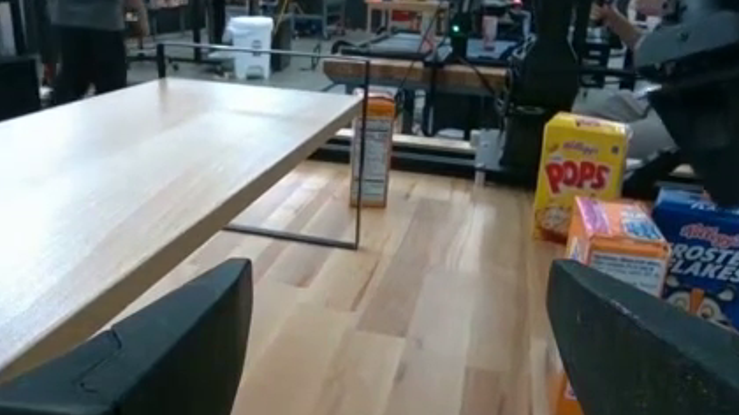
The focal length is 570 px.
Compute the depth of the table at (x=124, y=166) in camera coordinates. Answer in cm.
~29.4cm.
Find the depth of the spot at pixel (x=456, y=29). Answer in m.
~1.841m.
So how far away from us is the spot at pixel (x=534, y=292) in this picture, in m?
~0.491m.
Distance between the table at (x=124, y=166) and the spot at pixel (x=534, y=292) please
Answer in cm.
~34.5cm.
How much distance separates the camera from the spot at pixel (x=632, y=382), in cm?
~8.1cm.
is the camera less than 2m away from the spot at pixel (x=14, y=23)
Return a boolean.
False
